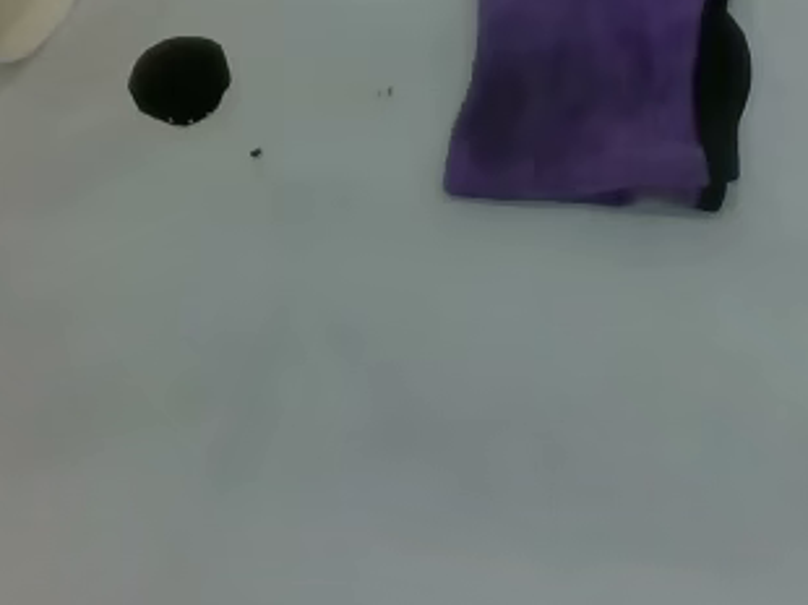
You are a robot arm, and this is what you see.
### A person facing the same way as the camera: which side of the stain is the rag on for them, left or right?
right

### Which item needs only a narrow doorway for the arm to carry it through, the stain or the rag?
the stain

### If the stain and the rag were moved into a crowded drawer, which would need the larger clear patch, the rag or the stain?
the rag

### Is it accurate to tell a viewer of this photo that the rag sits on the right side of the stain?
yes

